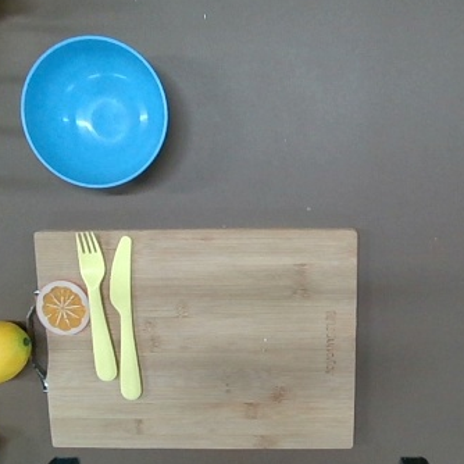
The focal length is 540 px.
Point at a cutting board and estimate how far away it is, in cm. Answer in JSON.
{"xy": [247, 311], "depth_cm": 55.7}
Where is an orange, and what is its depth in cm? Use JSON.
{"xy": [63, 302], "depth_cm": 55.4}
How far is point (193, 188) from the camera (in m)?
0.550
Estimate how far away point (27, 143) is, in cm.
54.6
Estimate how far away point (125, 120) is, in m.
0.531
